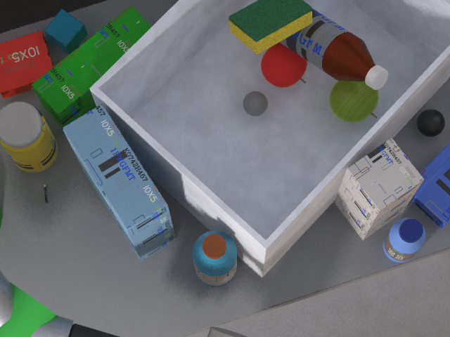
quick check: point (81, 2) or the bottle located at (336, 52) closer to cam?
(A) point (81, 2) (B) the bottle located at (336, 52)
(B)
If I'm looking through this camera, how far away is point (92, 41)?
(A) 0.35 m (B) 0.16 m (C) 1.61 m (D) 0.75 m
(C)
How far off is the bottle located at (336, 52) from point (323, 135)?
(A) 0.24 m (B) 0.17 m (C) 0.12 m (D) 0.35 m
(B)
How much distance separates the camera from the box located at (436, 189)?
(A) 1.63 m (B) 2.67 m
(A)
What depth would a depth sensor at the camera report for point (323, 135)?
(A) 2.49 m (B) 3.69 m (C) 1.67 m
(C)
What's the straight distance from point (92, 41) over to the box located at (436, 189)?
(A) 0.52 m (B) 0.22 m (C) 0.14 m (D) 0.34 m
(A)
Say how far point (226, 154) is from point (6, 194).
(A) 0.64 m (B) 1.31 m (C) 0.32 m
(C)
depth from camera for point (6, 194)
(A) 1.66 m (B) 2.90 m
(A)
